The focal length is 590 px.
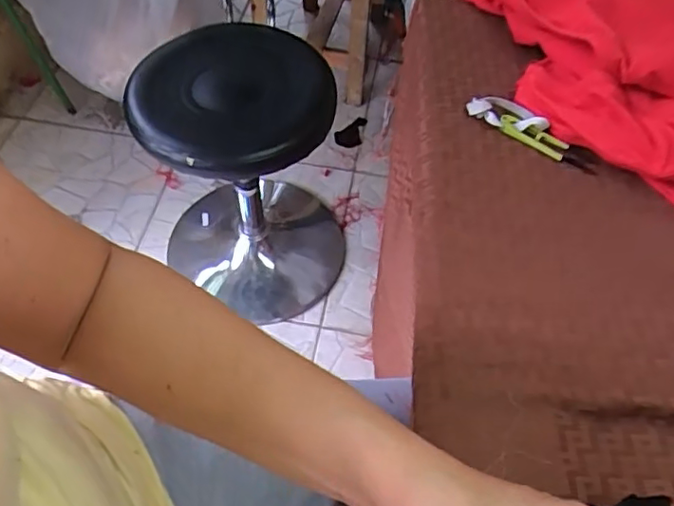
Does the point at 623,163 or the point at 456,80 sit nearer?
the point at 623,163

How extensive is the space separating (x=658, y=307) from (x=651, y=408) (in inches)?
3.63

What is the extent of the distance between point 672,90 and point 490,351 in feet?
1.027

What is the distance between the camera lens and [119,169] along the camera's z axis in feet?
4.692

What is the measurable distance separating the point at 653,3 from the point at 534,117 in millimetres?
184

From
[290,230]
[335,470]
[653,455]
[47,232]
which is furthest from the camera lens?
[290,230]

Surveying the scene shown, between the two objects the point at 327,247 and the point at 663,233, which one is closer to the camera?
the point at 663,233

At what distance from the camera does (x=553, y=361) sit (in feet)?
1.435

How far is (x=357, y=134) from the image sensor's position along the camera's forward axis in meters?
1.510

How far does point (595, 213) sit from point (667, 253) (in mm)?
67

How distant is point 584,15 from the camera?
1.873 feet

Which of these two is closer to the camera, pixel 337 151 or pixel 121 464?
pixel 121 464

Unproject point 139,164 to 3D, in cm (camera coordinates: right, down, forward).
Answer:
(-47.5, -21.2, 141.3)

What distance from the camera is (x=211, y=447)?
19.19 inches

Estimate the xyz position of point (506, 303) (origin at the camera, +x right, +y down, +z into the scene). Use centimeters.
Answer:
(13.4, 4.0, 46.6)

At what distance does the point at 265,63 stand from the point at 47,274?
27.50 inches

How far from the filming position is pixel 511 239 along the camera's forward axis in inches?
19.83

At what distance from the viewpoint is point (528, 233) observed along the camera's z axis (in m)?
0.509

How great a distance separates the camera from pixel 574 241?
0.505 metres

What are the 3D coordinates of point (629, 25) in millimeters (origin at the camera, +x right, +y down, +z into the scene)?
(276, -214, 552)

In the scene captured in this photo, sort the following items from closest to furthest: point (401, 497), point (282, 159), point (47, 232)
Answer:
1. point (401, 497)
2. point (47, 232)
3. point (282, 159)

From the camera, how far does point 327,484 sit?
0.899ft

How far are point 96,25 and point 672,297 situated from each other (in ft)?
3.543
